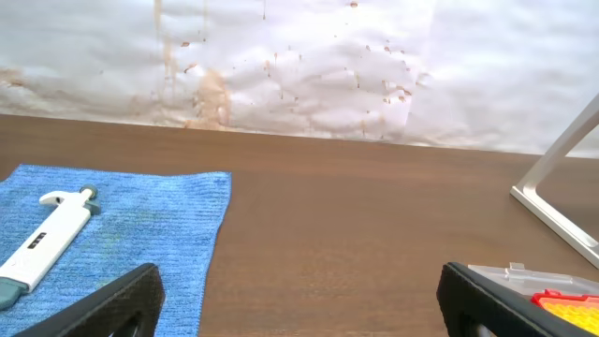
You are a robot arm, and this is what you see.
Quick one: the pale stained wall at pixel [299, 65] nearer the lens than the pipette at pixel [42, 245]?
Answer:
no
